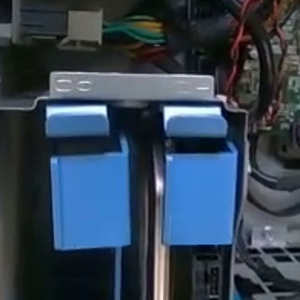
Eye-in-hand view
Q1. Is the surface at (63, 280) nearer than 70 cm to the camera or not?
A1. Yes.

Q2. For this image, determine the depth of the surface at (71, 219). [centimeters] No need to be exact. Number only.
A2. 17

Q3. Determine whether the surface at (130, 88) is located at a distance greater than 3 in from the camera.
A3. Yes.

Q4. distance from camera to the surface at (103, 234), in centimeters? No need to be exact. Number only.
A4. 17

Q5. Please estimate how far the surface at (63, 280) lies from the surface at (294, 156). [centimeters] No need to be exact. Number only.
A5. 13

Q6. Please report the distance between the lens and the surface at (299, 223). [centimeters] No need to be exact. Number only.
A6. 33

